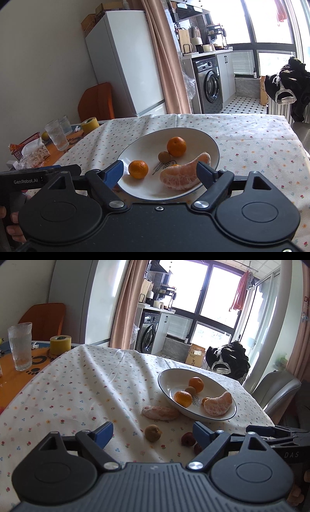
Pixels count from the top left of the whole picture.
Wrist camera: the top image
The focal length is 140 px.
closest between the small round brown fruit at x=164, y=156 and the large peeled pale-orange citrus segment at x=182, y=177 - the large peeled pale-orange citrus segment
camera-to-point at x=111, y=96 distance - 44.1 inches
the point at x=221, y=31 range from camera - 78.9 inches
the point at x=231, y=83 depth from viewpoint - 88.2 inches
